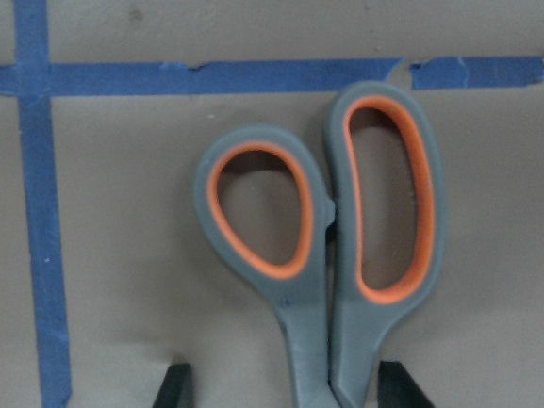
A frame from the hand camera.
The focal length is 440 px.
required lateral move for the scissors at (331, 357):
Right
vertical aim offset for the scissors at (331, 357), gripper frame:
15 mm up
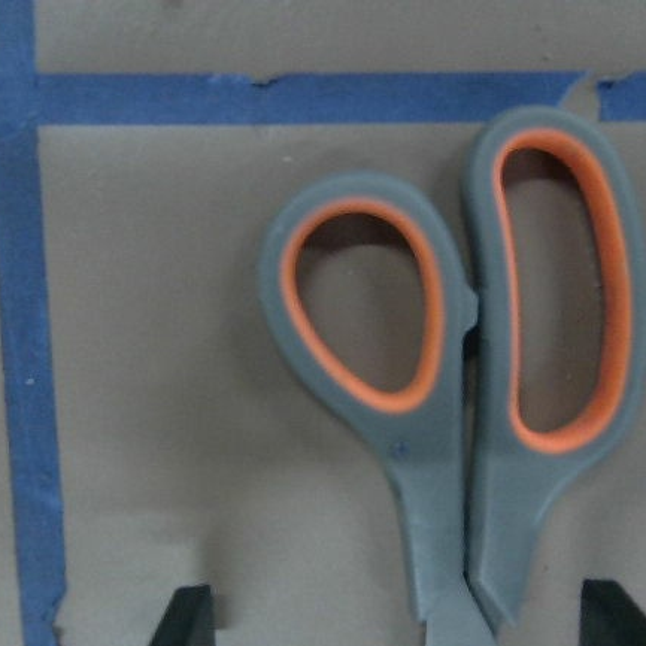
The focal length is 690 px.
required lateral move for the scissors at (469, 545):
Right
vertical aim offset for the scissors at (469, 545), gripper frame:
18 mm up
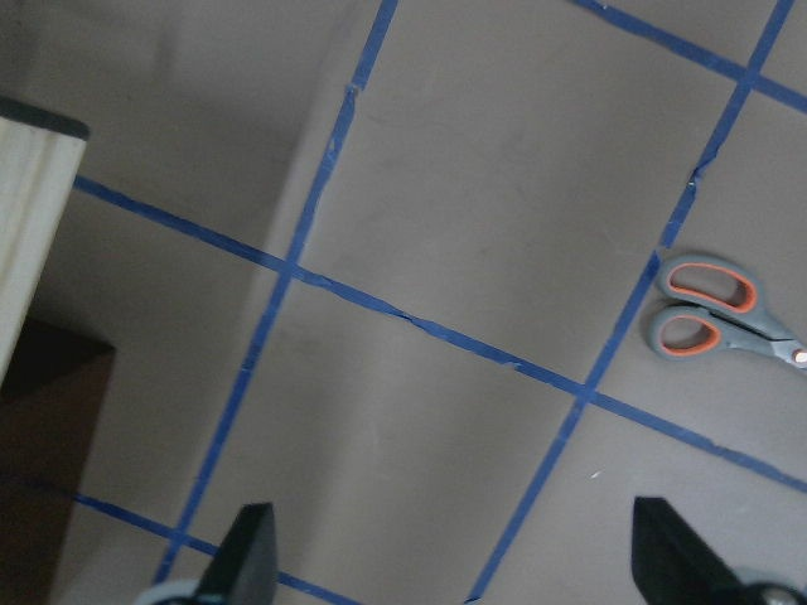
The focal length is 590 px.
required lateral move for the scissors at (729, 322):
Right
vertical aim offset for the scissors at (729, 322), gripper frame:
15 mm up
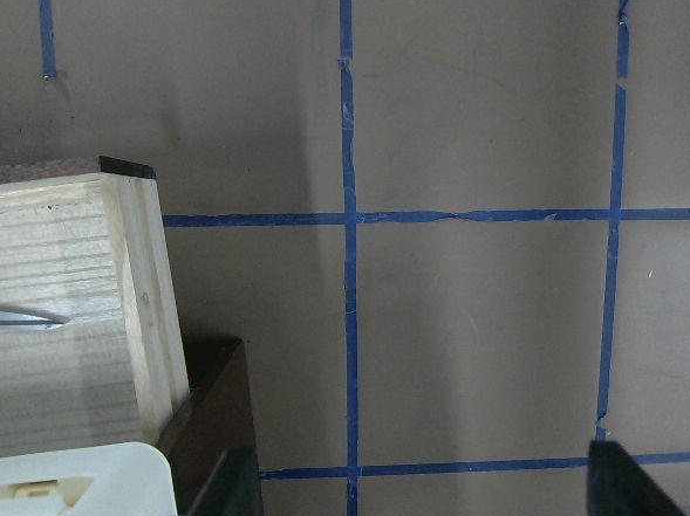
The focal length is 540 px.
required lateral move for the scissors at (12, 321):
Left
